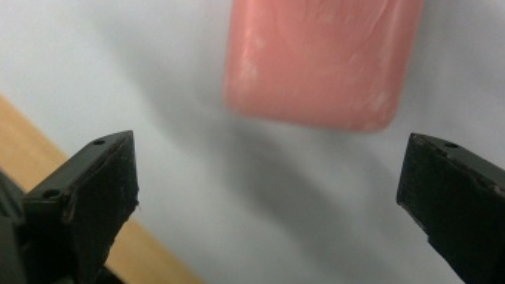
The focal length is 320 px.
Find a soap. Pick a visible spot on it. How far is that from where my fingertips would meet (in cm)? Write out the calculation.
Where the fingertips would meet: pixel (260, 153), depth ≈ 11.2 cm
Soap: pixel (328, 39), depth ≈ 9.0 cm
Forward = object depth − fingertip depth = 9.0 − 11.2 = -2.2 cm
Right of the fingertips ≈ 1.7 cm
Down from the fingertips ≈ -3.3 cm
Distance = √(forward² + right² + down²) = √((-2.2)² + 1.7² + (-3.3)²) = 4.3 cm
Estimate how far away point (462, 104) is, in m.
0.121
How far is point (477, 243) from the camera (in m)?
0.067
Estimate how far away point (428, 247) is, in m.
0.137
